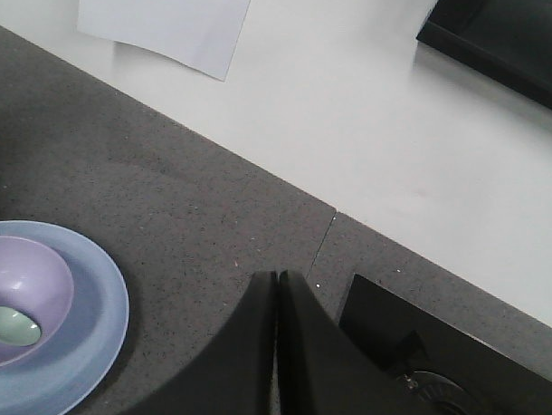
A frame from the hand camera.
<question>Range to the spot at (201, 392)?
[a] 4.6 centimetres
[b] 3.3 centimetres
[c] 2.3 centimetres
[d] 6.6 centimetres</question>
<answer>[d] 6.6 centimetres</answer>
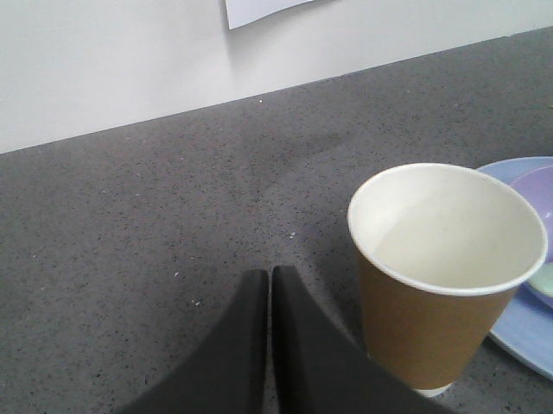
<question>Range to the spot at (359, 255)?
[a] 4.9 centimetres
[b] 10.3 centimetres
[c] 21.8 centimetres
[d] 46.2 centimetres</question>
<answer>[c] 21.8 centimetres</answer>
